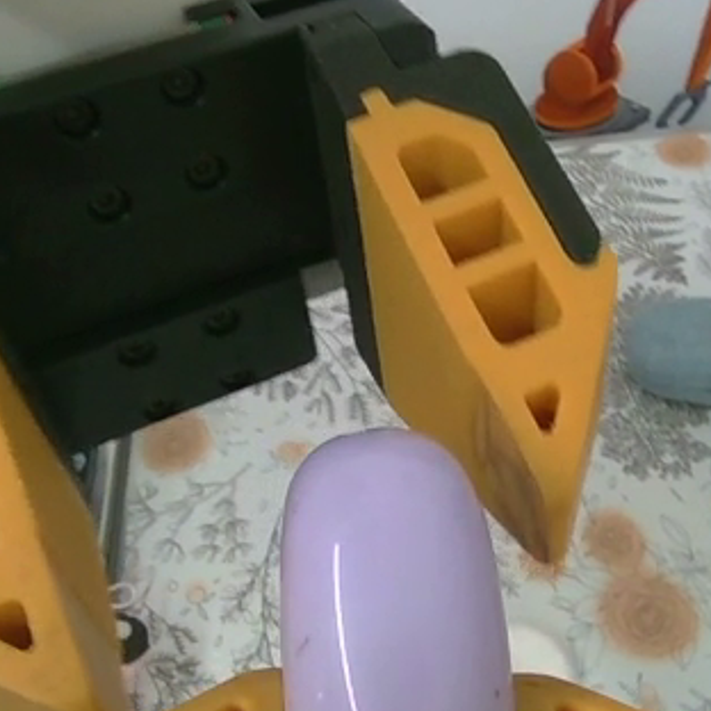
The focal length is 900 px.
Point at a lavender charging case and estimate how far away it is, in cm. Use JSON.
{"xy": [395, 627], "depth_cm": 7.4}
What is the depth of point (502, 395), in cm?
11.1
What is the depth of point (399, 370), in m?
0.143
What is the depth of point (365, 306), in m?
0.149
